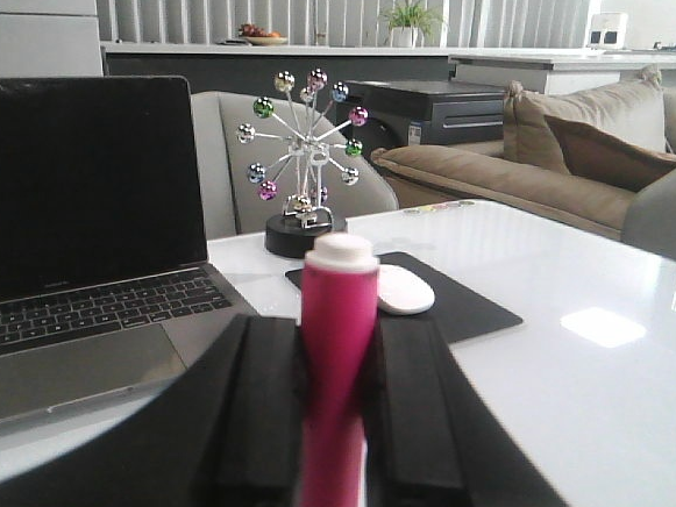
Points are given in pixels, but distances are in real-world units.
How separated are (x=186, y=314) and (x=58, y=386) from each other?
12.6cm

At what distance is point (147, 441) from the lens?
0.074m

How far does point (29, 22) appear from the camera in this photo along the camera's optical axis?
2455 millimetres

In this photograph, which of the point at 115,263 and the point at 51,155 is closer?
the point at 51,155

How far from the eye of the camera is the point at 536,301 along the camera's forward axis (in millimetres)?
583

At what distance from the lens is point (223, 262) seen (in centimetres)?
65.5

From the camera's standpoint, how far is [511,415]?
410mm

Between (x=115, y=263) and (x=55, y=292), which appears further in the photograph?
(x=115, y=263)

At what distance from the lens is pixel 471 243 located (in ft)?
2.426

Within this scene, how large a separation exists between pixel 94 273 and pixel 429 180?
1.107 metres

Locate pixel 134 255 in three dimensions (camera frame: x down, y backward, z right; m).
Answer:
(0.002, -0.591, -0.210)

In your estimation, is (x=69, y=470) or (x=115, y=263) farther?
(x=115, y=263)

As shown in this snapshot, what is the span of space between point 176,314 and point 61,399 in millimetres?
132

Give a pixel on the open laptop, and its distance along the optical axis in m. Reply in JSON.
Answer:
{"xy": [75, 211], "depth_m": 0.555}

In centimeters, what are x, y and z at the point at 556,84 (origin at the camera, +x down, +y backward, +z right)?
(-65.2, -218.7, 84.2)

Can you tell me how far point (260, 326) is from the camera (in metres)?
0.109

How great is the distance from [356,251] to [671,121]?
2261 mm

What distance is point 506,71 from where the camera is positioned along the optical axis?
228.6cm
